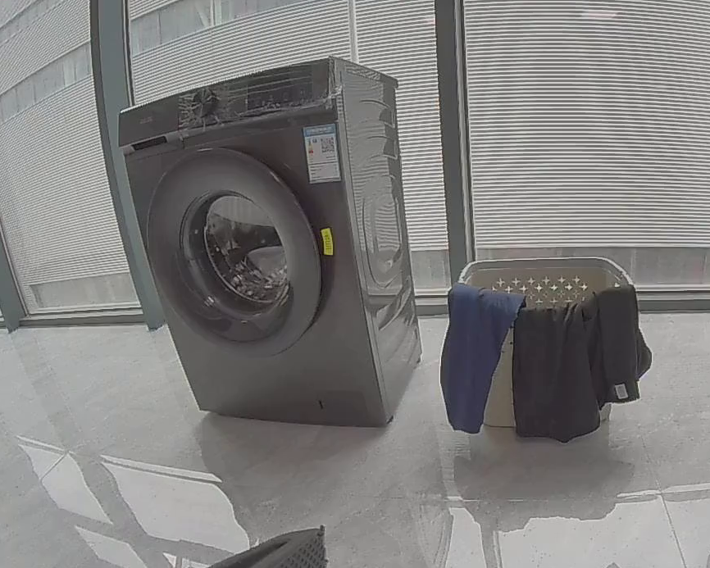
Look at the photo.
closer: the spot at (x=675, y=121) or the spot at (x=353, y=156):
The spot at (x=353, y=156).
Distance (the spot at (x=353, y=156), the spot at (x=143, y=443)):
98 centimeters.
the spot at (x=417, y=480) camera distance:
85 centimeters.
camera-to-spot at (x=177, y=94) distance:
93 centimeters.
